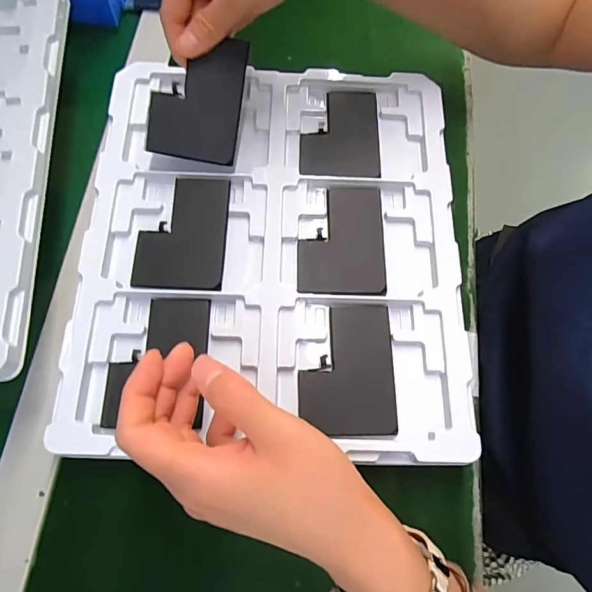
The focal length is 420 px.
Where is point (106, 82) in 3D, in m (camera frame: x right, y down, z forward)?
(-0.208, -0.234, 0.461)

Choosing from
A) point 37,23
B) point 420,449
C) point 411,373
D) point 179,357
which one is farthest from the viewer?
point 37,23

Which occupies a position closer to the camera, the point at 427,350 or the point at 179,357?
the point at 179,357

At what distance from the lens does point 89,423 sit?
27.4cm

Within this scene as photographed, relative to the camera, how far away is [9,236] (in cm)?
27.0

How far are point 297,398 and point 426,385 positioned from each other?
9.1cm

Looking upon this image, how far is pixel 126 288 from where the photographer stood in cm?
30.3

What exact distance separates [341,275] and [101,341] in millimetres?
178

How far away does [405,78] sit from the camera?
367mm

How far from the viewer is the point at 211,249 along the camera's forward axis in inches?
12.60

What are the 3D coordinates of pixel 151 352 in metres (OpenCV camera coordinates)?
(-0.075, 0.029, 0.218)

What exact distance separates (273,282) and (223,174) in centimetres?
9.8

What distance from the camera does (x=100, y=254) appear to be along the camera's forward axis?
0.310m

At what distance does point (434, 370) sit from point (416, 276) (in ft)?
0.234

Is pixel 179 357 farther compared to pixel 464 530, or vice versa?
pixel 464 530

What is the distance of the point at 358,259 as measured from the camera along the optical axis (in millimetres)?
322

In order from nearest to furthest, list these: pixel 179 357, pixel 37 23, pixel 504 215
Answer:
1. pixel 179 357
2. pixel 37 23
3. pixel 504 215

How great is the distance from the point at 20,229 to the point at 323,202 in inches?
8.50

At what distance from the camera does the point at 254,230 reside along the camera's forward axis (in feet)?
1.070

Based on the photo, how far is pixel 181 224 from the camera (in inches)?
12.68

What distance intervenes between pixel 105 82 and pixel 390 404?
447 millimetres

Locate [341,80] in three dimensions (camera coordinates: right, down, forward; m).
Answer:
(0.040, -0.189, 0.368)
